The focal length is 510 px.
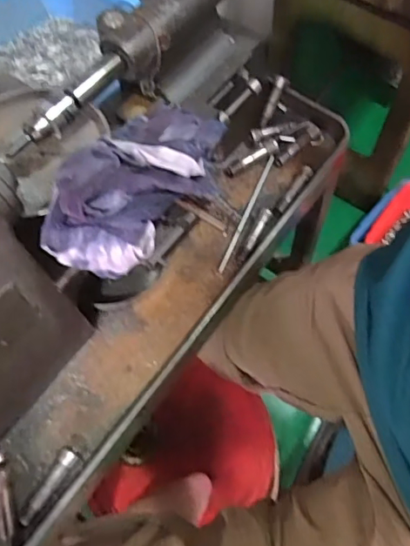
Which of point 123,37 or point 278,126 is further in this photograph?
point 278,126

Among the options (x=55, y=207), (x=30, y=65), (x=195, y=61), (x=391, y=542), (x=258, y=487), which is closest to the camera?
(x=391, y=542)

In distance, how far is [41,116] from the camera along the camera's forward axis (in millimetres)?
449

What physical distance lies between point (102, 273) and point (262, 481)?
1.799 ft

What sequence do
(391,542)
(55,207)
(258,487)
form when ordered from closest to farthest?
(391,542) < (55,207) < (258,487)

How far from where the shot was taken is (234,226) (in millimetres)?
671

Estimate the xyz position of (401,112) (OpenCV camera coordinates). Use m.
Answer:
(0.415, -0.339, 1.031)

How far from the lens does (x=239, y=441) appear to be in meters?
0.885

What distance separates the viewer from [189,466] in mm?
868

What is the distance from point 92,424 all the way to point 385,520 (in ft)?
1.054

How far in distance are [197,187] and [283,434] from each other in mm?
937

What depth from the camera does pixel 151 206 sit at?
1.435 feet

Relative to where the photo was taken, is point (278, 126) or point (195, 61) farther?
point (278, 126)

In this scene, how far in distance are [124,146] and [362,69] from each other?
1182mm

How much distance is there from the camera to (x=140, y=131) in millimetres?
455

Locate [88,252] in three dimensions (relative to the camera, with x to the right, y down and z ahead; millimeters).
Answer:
(-97, -18, 439)

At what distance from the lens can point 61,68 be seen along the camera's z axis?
712 mm

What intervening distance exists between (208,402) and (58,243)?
552mm

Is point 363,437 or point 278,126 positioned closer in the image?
point 363,437

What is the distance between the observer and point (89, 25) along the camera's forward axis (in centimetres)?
76.1

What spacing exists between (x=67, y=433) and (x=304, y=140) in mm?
476

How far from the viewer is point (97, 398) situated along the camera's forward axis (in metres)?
0.603

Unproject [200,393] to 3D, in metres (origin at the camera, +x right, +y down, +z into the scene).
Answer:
(-0.005, 0.207, 0.924)
